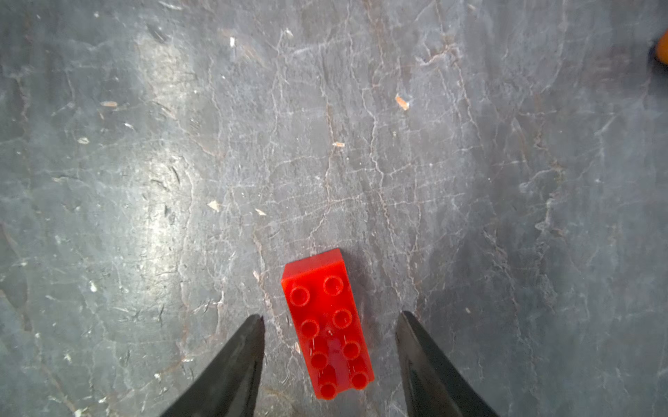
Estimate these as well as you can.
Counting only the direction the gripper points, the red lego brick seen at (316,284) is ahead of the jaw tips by 21 mm.
